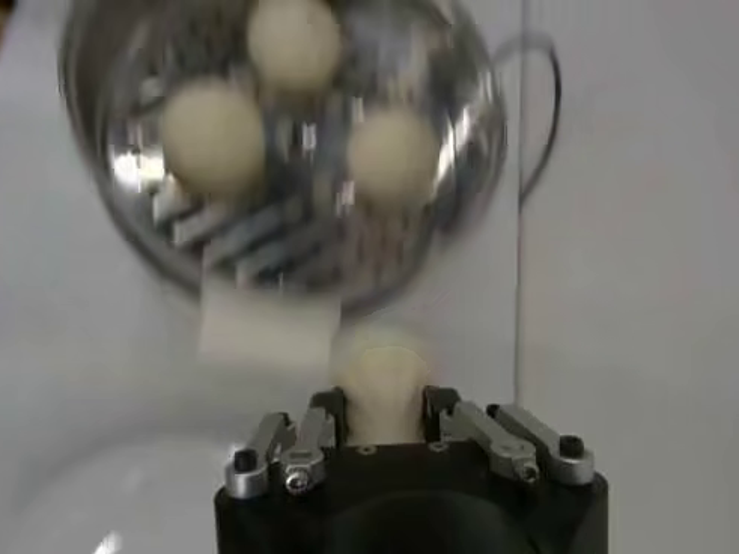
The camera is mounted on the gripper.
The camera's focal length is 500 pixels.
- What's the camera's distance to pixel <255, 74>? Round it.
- Approximately 40 cm.
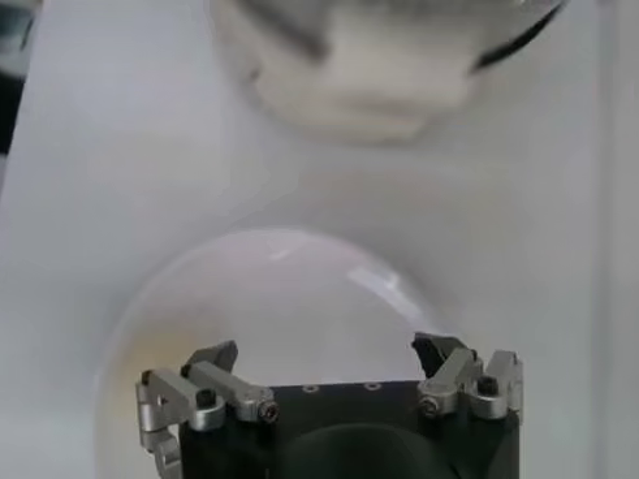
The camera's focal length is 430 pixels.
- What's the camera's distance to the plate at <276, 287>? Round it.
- Approximately 40 cm.
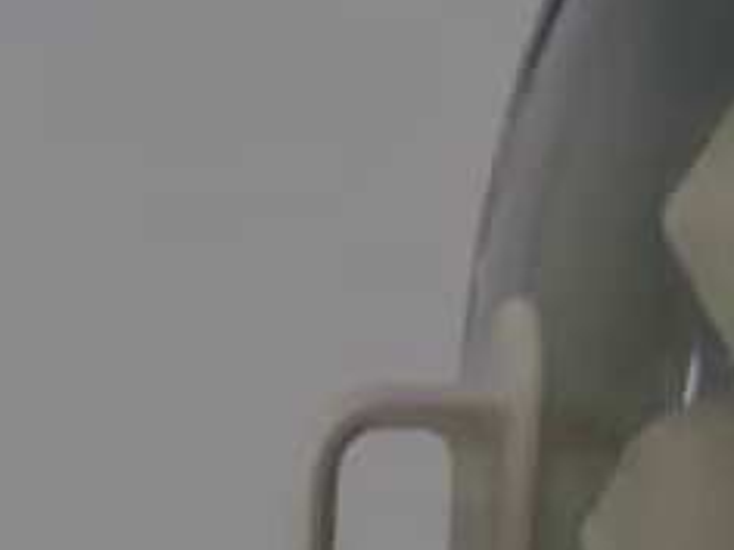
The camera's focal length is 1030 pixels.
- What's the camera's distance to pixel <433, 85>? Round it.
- Approximately 50 cm.
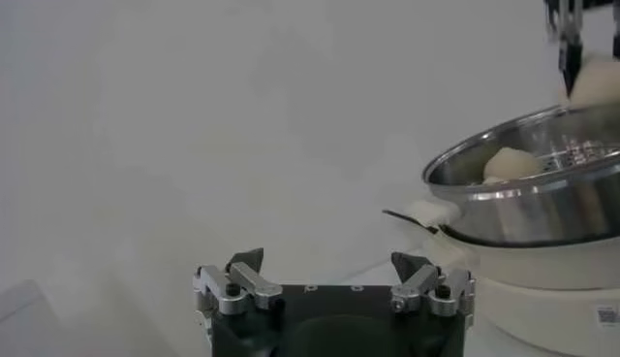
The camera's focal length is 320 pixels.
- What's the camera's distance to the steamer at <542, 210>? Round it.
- Approximately 31 cm.
